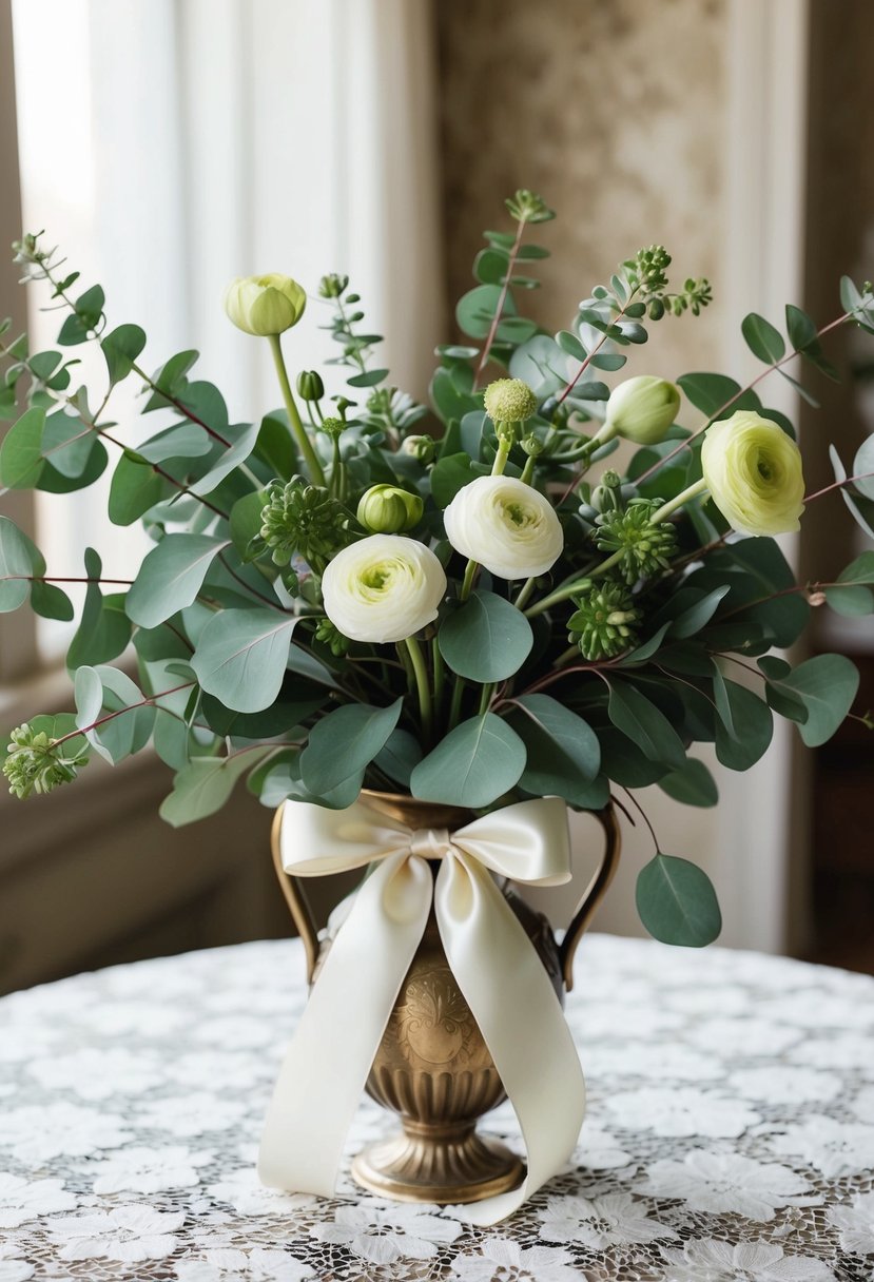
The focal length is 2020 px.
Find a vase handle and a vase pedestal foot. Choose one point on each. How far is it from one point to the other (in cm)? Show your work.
Vase handle: at (593, 892), depth ~ 104.4 cm
Vase pedestal foot: at (438, 1165), depth ~ 104.4 cm
Offset in the image plane ~ 16.2 cm
Depth offset = 104.4 - 104.4 = 0.0 cm
Distance = sqrt(offset in the image plane**2 + depth offset**2) = sqrt(16.2**2 + 0.0**2) = 16.2 cm
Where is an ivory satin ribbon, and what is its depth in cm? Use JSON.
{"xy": [388, 959], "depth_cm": 99.8}
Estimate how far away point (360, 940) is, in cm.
100.4
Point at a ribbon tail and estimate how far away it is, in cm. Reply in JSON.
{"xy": [511, 1026], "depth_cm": 99.5}
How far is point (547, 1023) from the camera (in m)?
1.008
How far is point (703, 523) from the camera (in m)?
1.050
